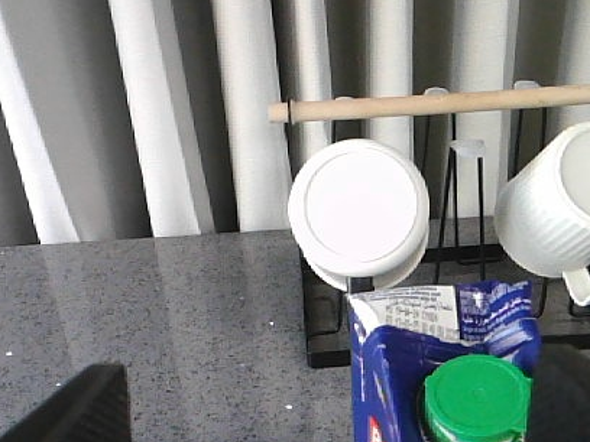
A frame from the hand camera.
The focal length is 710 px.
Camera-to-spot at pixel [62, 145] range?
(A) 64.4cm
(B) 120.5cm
A
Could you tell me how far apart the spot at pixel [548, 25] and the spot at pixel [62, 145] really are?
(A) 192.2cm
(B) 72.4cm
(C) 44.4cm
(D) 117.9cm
C
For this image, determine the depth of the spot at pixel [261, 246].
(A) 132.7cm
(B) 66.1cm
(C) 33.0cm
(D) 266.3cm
B
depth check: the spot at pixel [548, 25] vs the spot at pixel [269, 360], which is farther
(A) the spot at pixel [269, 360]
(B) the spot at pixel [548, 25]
B
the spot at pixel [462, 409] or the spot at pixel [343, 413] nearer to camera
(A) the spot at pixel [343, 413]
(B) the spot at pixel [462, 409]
B
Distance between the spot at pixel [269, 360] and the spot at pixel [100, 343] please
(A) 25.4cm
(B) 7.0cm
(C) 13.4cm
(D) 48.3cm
C
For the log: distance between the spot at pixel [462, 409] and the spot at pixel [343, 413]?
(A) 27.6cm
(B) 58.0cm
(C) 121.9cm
A
